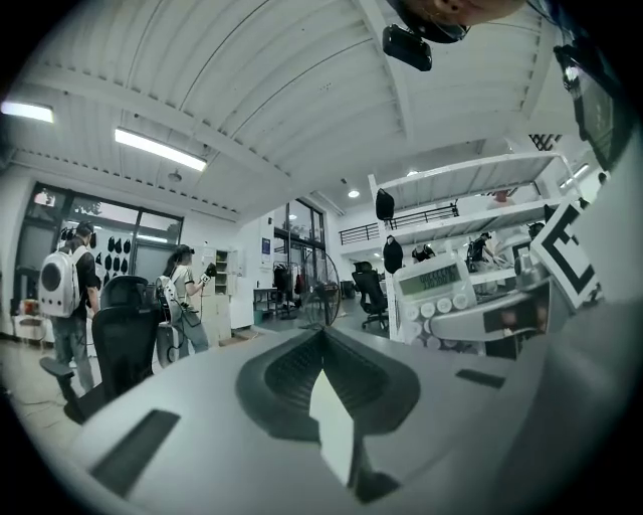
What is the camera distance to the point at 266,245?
160.67 inches

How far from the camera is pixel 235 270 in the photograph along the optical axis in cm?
271.9

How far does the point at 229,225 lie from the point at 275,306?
2316mm

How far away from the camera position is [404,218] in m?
6.39

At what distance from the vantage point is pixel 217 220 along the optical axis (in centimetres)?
299.8

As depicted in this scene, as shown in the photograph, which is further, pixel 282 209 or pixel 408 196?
pixel 282 209

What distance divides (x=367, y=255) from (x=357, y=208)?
249.4 cm

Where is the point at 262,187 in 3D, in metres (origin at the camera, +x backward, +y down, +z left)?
(-2.559, -1.244, 1.073)

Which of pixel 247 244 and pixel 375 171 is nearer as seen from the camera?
pixel 247 244

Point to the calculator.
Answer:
(434, 293)

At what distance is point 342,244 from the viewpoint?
8027 millimetres

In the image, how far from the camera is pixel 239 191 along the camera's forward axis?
2.58 metres

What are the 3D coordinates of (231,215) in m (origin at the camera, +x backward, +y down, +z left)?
(-3.225, -0.928, 2.115)

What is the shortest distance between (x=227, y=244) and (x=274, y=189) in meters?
1.69

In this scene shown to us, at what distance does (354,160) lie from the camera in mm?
1883

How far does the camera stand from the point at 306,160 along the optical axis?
2.04 m

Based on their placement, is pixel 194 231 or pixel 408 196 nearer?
pixel 408 196

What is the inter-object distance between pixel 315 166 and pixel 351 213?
584.7cm
